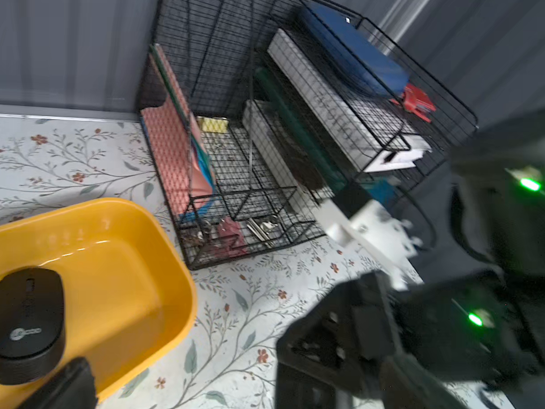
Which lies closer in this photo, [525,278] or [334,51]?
[525,278]

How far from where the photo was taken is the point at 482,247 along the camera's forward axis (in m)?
0.177

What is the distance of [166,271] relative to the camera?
32.2cm

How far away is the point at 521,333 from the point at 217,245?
0.324m

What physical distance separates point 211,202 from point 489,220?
1.046 feet

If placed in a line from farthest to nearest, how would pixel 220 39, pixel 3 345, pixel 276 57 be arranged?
1. pixel 276 57
2. pixel 220 39
3. pixel 3 345

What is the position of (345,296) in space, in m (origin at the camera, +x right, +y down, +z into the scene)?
(0.046, 0.057, 0.209)

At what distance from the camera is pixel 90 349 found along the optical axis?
0.275m

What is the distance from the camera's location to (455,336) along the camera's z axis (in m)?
0.181

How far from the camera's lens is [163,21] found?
0.422 metres

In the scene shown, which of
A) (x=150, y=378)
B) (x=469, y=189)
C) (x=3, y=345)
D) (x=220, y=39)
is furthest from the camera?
(x=220, y=39)

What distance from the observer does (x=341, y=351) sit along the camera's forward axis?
20.8 cm

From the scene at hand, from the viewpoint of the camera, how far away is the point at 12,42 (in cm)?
35.0

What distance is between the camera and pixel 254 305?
0.404m

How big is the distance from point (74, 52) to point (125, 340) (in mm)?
376

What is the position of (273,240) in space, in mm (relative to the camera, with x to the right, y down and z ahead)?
(-2, 52, 477)

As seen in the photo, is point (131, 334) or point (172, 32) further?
point (172, 32)

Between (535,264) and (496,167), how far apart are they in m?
0.046

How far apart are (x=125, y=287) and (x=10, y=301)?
10.5cm

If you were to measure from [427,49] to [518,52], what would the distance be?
148 millimetres

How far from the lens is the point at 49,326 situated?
0.241 metres

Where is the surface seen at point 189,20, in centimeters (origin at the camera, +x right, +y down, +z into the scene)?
(-12.6, -26.0, 43.9)

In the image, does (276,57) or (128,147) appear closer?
(128,147)
